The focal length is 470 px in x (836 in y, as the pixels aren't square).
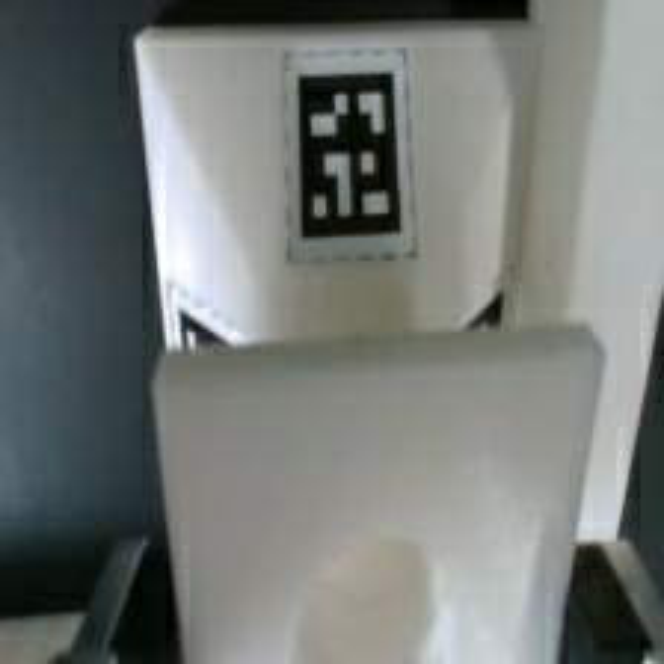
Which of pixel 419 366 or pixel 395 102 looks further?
pixel 395 102

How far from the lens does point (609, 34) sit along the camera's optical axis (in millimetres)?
87

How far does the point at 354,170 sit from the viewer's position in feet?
0.333

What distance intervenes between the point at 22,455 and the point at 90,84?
0.061m

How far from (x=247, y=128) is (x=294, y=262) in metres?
0.019

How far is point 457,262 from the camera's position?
0.346 ft

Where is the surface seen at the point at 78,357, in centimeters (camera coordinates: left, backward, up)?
(6.6, -12.1, -0.4)

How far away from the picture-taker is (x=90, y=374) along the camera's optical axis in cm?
12.2

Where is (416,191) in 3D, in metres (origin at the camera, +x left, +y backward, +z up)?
(-0.018, -0.103, 0.017)

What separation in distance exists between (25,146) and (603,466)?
0.139 metres

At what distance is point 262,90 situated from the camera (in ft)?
0.321

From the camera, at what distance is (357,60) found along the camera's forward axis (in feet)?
0.324

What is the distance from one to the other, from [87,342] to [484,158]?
0.100 metres

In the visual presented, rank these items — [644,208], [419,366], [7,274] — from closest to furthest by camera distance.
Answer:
[419,366] → [644,208] → [7,274]

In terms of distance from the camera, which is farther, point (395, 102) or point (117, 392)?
point (117, 392)

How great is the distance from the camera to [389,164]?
0.334 feet

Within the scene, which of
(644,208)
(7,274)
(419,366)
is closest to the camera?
(419,366)

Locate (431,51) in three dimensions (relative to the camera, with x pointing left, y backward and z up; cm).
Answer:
(-2.0, -10.0, 3.3)

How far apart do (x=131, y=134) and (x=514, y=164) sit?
8.7 centimetres

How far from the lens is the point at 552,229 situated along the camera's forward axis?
0.099 metres

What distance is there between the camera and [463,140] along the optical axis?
0.337 ft

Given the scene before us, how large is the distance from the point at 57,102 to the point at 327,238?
0.063 metres

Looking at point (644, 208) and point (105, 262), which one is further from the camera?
point (105, 262)
